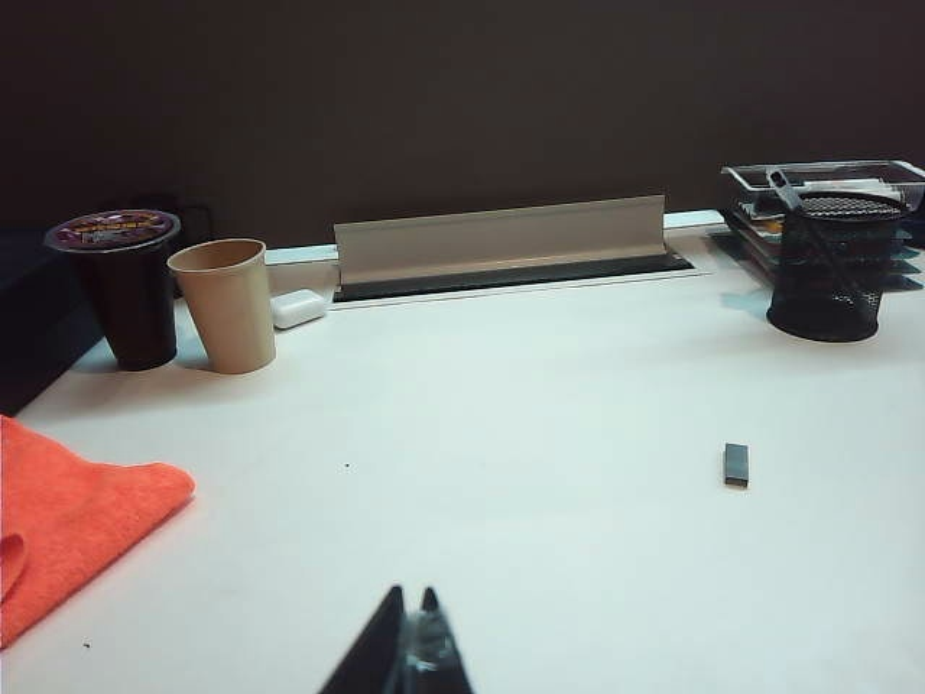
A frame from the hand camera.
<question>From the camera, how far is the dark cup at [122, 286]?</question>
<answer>50.5 centimeters</answer>
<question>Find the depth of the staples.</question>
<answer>38.3 centimeters</answer>
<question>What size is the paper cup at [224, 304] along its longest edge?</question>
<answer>11.0 centimeters</answer>
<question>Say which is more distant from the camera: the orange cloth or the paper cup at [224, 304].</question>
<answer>the paper cup</answer>
